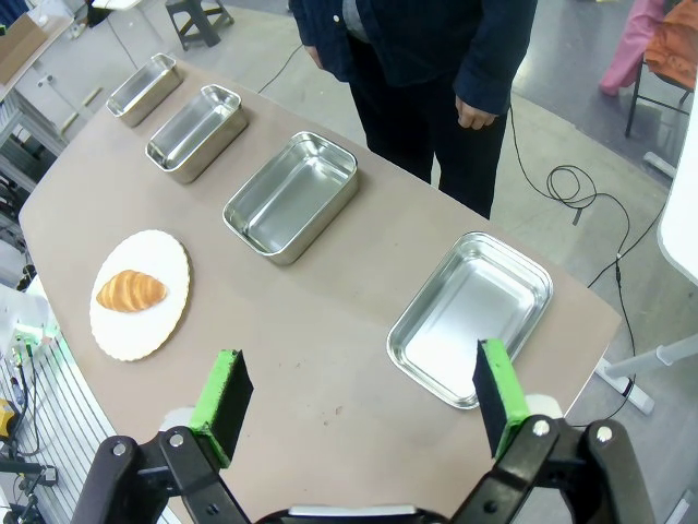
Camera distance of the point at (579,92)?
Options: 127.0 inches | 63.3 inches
63.3 inches
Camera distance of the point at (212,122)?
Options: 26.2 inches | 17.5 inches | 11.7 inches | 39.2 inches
26.2 inches
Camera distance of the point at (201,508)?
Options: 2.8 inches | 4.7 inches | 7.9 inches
2.8 inches
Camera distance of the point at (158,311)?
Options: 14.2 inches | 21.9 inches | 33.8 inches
21.9 inches
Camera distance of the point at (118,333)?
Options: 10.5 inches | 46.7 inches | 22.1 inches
22.1 inches
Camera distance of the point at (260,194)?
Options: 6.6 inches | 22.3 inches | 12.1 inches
22.3 inches
